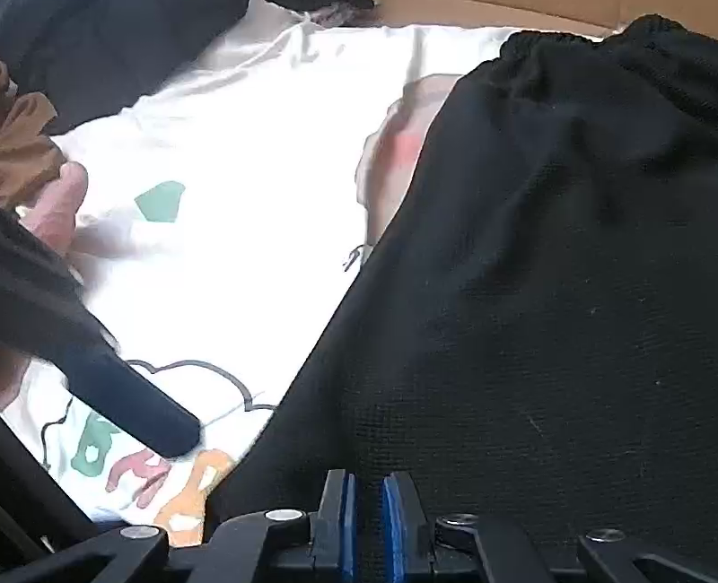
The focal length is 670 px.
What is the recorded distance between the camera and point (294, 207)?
1.336 feet

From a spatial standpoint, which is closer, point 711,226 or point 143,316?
point 711,226

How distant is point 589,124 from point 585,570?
312mm

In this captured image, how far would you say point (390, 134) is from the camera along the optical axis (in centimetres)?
44.4

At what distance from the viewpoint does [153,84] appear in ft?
1.867

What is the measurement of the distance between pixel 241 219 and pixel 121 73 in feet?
0.835

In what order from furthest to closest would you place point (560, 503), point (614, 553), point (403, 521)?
point (560, 503) > point (403, 521) > point (614, 553)

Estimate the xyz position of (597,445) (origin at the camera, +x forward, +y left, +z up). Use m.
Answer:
(0.232, -0.088, -0.057)

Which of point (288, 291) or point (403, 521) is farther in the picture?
point (288, 291)

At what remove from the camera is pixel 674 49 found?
367mm

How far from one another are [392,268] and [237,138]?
0.727 ft

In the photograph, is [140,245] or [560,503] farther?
[140,245]

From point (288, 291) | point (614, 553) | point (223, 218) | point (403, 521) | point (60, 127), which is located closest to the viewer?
point (614, 553)

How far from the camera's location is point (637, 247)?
0.287 m

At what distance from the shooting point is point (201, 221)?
1.378 feet

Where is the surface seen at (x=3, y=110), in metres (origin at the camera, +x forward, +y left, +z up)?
(0.602, 0.368, 0.190)

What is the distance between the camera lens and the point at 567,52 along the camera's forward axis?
39.3 centimetres

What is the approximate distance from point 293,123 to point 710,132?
0.292m

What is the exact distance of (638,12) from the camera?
1.712 ft

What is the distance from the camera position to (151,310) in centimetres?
36.8

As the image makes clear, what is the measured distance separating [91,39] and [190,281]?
0.340m

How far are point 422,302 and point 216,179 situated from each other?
0.707 feet

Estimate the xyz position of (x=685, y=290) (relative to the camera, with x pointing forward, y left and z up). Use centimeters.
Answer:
(26.6, -14.1, 0.2)
